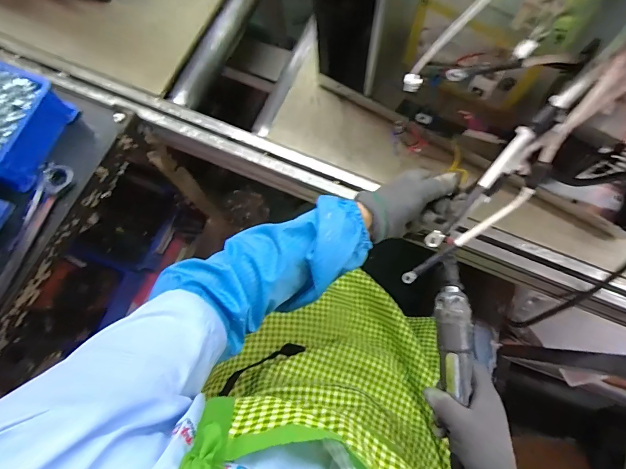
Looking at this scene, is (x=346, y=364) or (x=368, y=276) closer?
(x=346, y=364)

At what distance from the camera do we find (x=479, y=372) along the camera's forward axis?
1.380 feet

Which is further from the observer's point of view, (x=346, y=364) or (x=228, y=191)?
(x=228, y=191)

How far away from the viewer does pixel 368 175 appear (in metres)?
0.54

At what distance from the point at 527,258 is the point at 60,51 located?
0.77m

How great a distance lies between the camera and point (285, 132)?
1.820 feet

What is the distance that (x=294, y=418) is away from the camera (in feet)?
0.92

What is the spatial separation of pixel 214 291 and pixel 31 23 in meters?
0.59

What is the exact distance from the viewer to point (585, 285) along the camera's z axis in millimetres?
474

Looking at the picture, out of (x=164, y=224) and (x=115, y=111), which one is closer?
(x=115, y=111)

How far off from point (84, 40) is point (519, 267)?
2.515 ft

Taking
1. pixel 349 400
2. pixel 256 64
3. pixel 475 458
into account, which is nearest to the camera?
pixel 475 458

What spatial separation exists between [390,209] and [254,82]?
625mm

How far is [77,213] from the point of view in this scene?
20.80 inches

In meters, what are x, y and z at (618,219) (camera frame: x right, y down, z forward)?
(0.435, -0.021, 0.488)

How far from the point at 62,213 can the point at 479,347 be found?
0.68m

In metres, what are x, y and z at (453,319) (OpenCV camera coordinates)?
(0.166, 0.101, 0.417)

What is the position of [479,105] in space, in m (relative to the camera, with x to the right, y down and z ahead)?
(0.234, -0.179, 0.492)

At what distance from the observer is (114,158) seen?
21.70 inches

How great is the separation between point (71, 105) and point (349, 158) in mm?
392

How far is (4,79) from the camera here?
50.1cm

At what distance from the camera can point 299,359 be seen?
1.821ft

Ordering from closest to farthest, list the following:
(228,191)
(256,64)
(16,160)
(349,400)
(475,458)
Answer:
1. (475,458)
2. (349,400)
3. (16,160)
4. (256,64)
5. (228,191)
